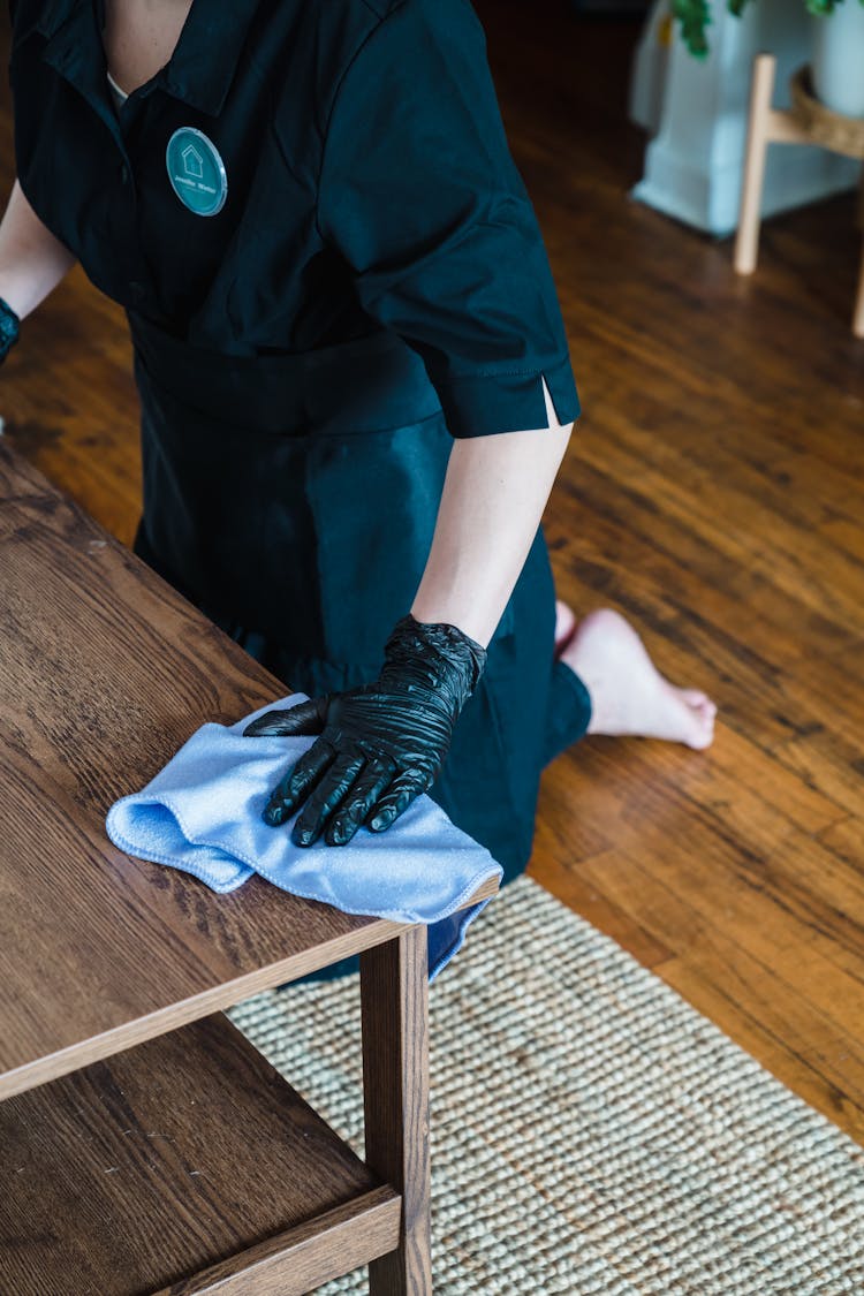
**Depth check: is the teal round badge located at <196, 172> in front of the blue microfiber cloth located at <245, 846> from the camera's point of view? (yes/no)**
No

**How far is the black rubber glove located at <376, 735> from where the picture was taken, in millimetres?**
It's about 1896 mm away.

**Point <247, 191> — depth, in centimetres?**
204.3 cm from the camera.

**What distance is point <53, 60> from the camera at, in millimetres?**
I'd estimate 2110 mm.

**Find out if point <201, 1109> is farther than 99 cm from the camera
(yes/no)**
Yes

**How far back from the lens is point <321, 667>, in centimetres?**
Close to 247.3 cm.

